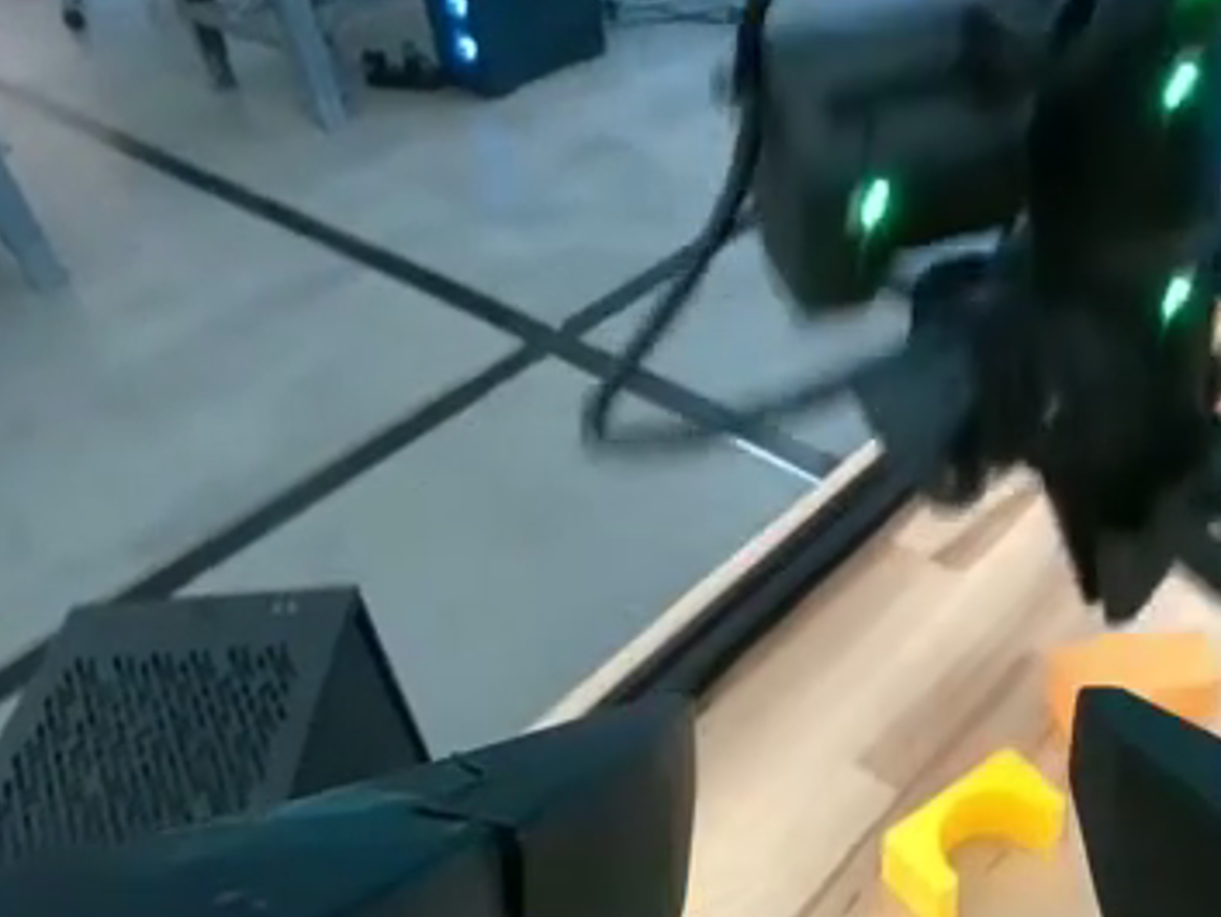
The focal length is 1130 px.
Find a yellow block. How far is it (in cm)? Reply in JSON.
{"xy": [997, 801], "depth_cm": 40.7}
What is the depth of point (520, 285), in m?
2.52
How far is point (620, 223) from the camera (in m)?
2.71
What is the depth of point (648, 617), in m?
1.71
